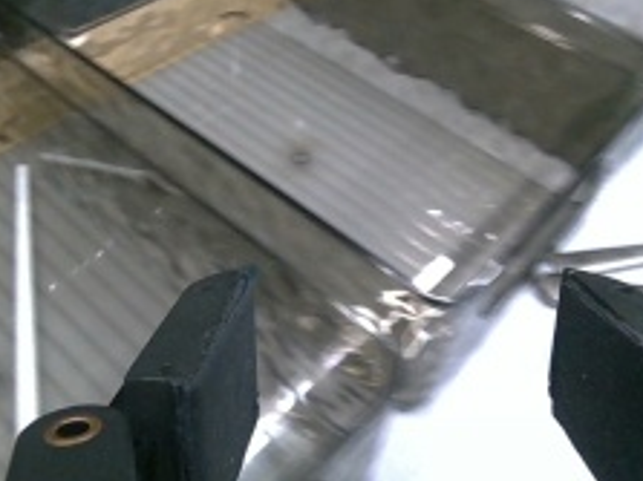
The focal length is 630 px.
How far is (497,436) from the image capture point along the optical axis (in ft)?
0.766

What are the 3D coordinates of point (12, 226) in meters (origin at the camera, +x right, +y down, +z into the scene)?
(-0.138, -0.006, 0.288)

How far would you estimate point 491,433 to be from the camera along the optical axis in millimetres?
234

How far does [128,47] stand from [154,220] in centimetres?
15.9

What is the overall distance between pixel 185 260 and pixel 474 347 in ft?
0.400

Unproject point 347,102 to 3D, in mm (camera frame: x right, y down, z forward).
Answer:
(15, -77, 356)

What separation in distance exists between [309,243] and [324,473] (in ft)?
0.243

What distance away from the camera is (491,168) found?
0.326m

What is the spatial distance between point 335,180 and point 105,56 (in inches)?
5.72

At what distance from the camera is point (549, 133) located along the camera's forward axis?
0.314 metres

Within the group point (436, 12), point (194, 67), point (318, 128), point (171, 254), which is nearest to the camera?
point (171, 254)

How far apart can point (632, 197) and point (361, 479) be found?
0.678 feet

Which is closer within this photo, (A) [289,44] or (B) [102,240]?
(B) [102,240]

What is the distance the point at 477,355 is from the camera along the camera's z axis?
0.256 meters

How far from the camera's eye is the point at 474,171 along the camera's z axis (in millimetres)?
325

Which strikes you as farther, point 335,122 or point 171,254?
point 335,122

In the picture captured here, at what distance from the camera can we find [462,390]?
24.5 cm

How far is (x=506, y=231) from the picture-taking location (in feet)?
0.980

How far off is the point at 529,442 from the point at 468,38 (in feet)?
0.633

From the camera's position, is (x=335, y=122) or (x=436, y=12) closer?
(x=436, y=12)

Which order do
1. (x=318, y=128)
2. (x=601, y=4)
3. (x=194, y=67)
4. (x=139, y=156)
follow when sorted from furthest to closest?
(x=601, y=4) > (x=194, y=67) > (x=318, y=128) > (x=139, y=156)

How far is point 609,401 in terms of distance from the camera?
0.268ft

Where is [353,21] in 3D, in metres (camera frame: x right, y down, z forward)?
(0.019, -0.125, 0.365)
